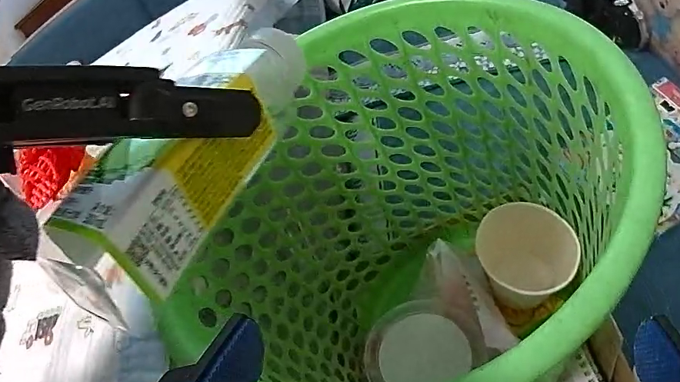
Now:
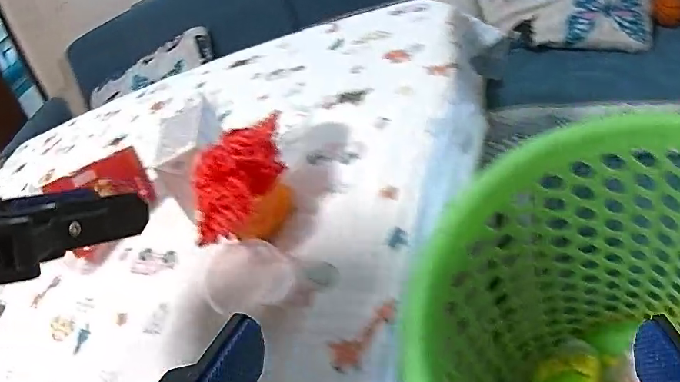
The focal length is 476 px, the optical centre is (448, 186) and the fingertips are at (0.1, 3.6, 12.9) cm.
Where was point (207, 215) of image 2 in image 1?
[28, 194]
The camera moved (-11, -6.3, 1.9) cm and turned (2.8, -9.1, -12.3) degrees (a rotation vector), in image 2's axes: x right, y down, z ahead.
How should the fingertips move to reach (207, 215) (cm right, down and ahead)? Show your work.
Same point in image 1: (28, 194)
Lens distortion: too large to triangulate
Depth by eye ≈ 27.6 cm
Right of the camera ≈ -15.5 cm
Down from the camera ≈ 1.9 cm
From the fingertips = (right, down, depth) − fingertips = (-15.5, 1.9, 27.6) − (0.1, 3.6, 12.9) = (-15.6, -1.7, 14.7) cm
Between the fingers? no
